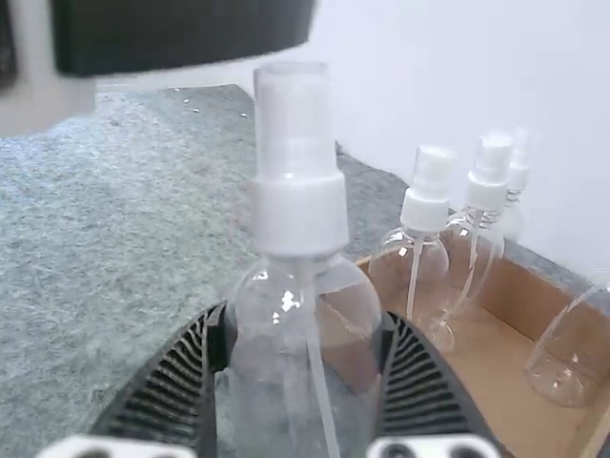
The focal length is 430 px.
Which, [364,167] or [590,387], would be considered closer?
[590,387]

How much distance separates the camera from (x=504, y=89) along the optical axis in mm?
436

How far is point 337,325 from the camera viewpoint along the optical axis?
10.9 cm

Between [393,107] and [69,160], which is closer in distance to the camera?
[69,160]

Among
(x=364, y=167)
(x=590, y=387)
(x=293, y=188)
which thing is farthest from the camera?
(x=364, y=167)

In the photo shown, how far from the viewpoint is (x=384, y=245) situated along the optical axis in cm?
24.2

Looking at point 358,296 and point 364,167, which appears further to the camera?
point 364,167

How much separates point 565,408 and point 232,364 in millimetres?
258

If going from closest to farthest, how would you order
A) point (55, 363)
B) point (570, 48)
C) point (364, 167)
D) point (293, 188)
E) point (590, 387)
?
point (293, 188) → point (55, 363) → point (590, 387) → point (570, 48) → point (364, 167)

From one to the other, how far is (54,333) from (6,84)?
9.13 inches

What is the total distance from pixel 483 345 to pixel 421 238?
143 millimetres

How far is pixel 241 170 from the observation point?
49.0cm

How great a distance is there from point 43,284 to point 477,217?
28.3 cm

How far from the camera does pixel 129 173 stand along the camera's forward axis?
0.44m

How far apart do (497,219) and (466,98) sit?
25.5cm

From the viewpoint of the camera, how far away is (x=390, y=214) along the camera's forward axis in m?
0.47

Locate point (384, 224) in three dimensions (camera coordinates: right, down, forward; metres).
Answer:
(0.073, -0.005, 0.445)

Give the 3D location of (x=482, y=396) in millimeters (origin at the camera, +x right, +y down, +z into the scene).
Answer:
(108, 107, 277)

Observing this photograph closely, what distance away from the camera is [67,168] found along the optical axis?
42.3 cm

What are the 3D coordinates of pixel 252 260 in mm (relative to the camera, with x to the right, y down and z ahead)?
(-51, 25, 353)

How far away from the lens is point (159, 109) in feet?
1.99

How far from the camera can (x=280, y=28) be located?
89 millimetres

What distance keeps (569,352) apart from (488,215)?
142 mm
